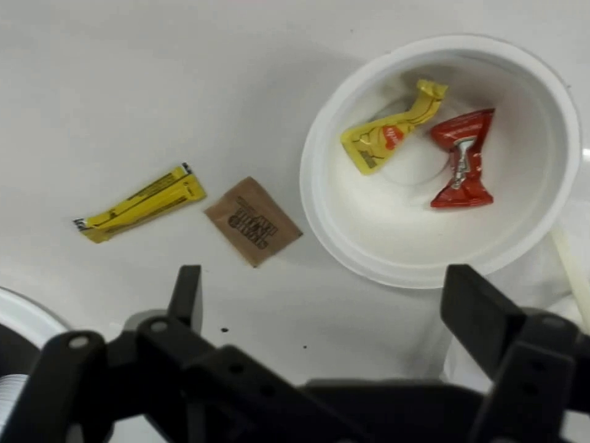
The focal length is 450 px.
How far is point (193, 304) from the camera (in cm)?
12.9
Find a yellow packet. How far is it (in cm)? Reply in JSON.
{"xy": [385, 139], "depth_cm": 29.0}
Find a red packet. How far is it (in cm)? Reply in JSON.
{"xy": [461, 163], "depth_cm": 30.1}
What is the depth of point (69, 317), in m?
0.417
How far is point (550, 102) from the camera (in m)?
0.238
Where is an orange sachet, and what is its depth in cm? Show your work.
Location: (255, 221)
Endpoints: (226, 192), (278, 252)
Apparent size = √((278 − 226)² + (252 − 192)²) = 79 px
Physical size ≈ 6.3 cm
Distance = focal length × physical size ÷ apparent size = 450 × 6.3 ÷ 79 = 35.9 cm
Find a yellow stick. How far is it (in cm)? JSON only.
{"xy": [142, 205], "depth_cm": 34.6}
